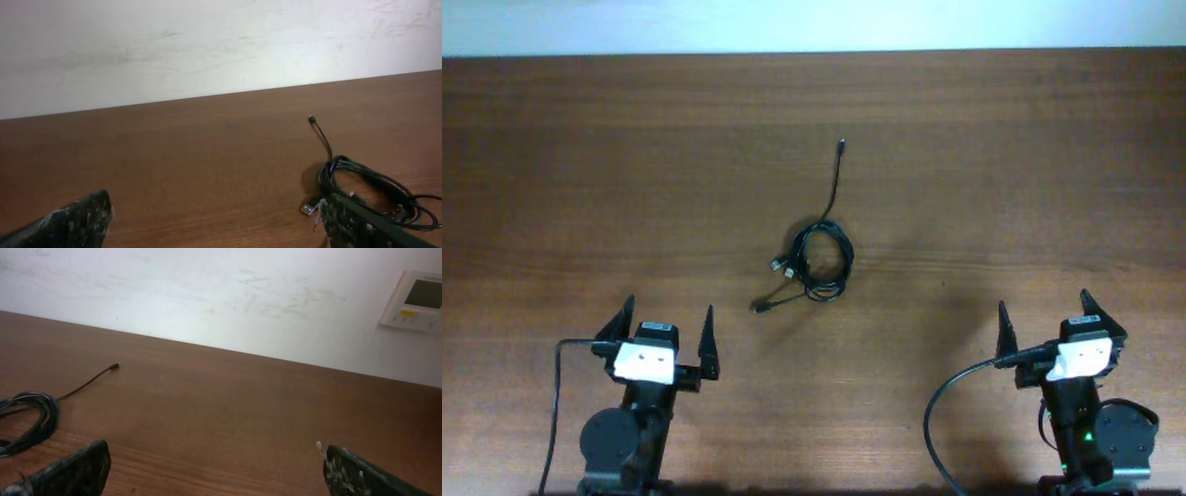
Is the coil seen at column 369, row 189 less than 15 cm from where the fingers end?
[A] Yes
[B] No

B

